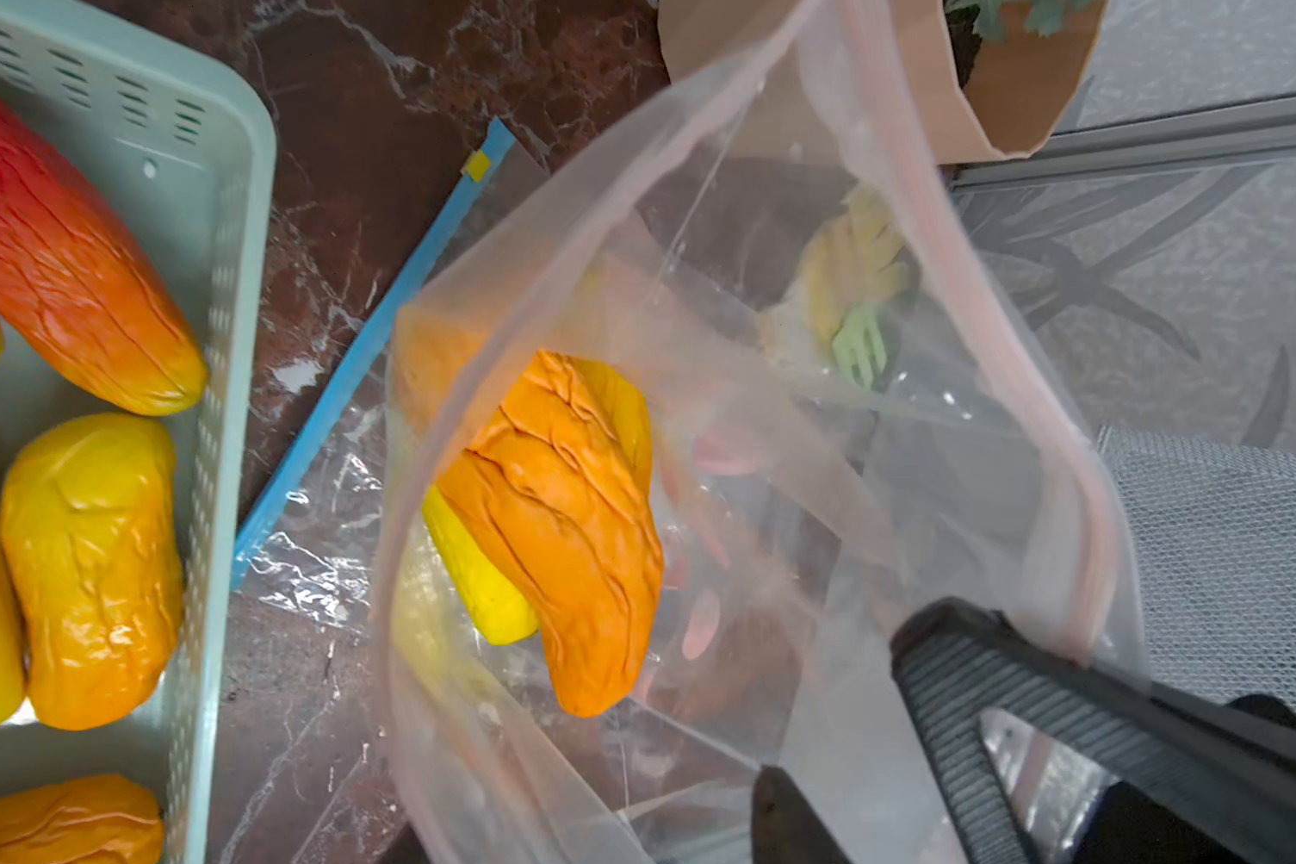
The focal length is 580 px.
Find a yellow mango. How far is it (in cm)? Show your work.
Pixel: (89, 543)
Edge pixels: (82, 418), (102, 724)
Size in the image = √((102 − 82)² + (724 − 418)²) = 307 px
Real size ≈ 11.3 cm
Distance from the camera = focal length × real size / size in the image = 580 × 11.3 / 307 = 21.3 cm
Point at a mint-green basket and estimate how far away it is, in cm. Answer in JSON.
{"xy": [146, 113], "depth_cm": 20.0}
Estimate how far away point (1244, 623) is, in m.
0.46
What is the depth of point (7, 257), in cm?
18.5
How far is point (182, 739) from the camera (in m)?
0.24
